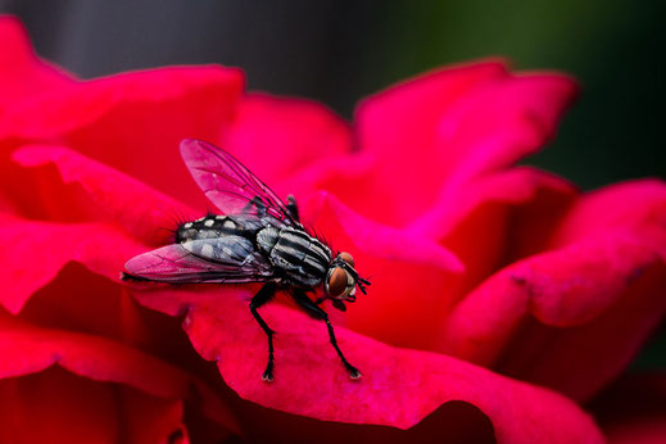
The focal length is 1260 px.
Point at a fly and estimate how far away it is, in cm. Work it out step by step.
Location: (250, 247)
Endpoints: (181, 154), (345, 308)
Span in the image = √((345 − 181)² + (308 − 154)²) = 225 px
Real span ≈ 1.4 cm
Depth = focal length × real span / span in the image = 1260 × 1.4 / 225 = 7.8 cm
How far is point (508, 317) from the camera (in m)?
0.071
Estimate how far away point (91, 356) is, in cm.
6.7
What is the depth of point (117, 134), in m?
0.080
